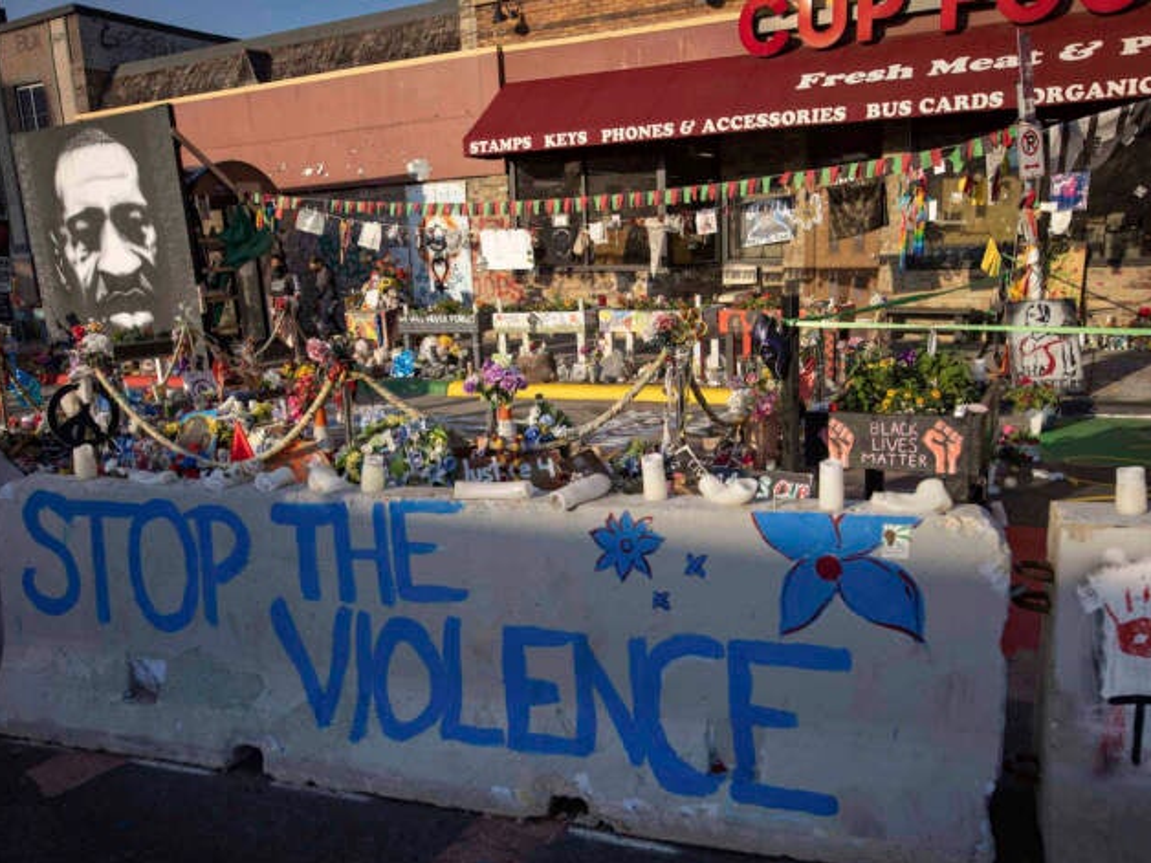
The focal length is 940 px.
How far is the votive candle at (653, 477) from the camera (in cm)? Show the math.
Endpoints: (653, 452), (656, 501)
Real size ≈ 21.3 cm
Apparent size = √((656 - 653)² + (501 - 452)²) = 49 px
Distance = focal length · real size / apparent size = 940 · 21.3 / 49 = 408.6 cm
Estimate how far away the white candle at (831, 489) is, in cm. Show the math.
Endpoints: (832, 458), (831, 513)
Real size ≈ 21.5 cm
Apparent size = √((832 - 831)² + (513 - 458)²) = 55 px
Distance = focal length · real size / apparent size = 940 · 21.5 / 55 = 367.5 cm
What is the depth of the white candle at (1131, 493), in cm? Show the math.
Endpoints: (1132, 465), (1132, 515)
Real size ≈ 18.5 cm
Apparent size = 515 - 465 = 50 px
Distance = focal length · real size / apparent size = 940 · 18.5 / 50 = 347.8 cm
